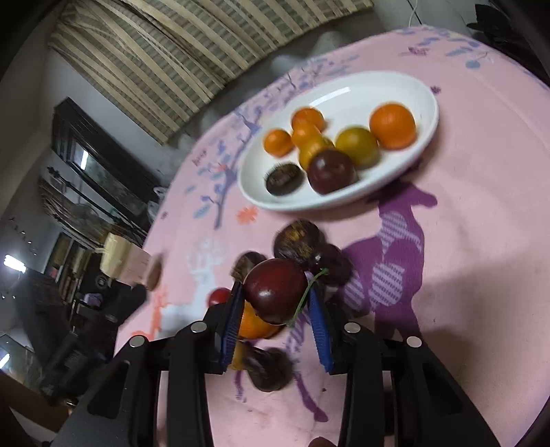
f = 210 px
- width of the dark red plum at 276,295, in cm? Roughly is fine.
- About 3 cm.
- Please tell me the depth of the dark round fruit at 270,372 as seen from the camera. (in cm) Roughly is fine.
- About 12 cm.
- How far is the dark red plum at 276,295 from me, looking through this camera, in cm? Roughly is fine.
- About 11 cm.
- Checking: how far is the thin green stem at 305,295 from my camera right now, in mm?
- About 115 mm.
